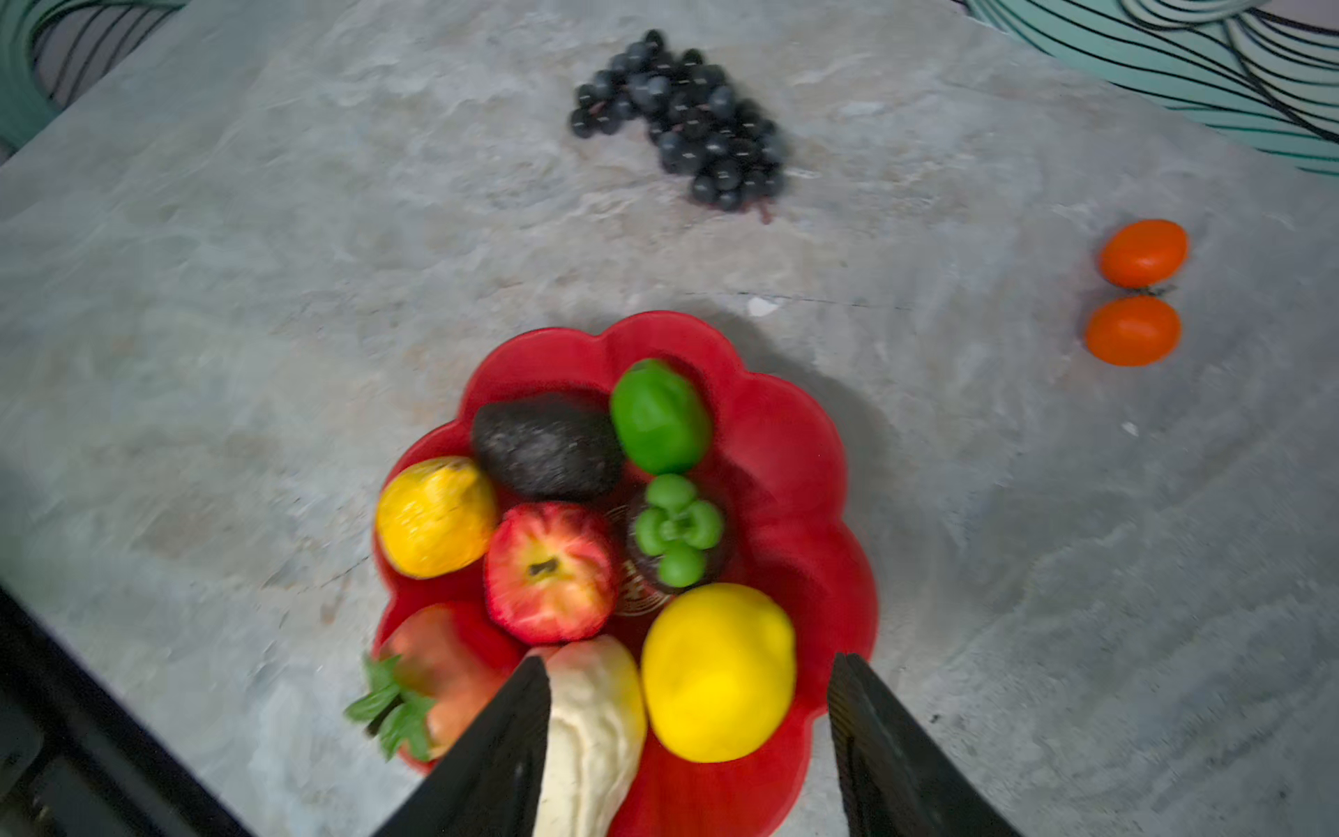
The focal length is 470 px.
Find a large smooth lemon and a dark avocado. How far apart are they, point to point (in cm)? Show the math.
Large smooth lemon: at (718, 652), depth ≈ 20.2 cm
Dark avocado: at (546, 443), depth ≈ 24.0 cm
Gap across the image ≈ 11.8 cm
Depth gap = 24.0 - 20.2 = 3.8 cm
Straight-line distance = √(gap across the image² + depth gap²) = √(11.8² + 3.8²) = 12.4 cm
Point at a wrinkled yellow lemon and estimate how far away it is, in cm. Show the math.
Location: (439, 503)
Edge pixels: (420, 462), (453, 571)
Size in pixels = √((453 - 420)² + (571 - 462)²) = 114 px
Actual size ≈ 5.3 cm
Distance from the camera = focal length · actual size / size in pixels = 470 · 5.3 / 114 = 21.9 cm
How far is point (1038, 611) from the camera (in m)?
0.273
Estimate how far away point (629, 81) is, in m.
0.336
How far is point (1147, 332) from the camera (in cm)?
27.8
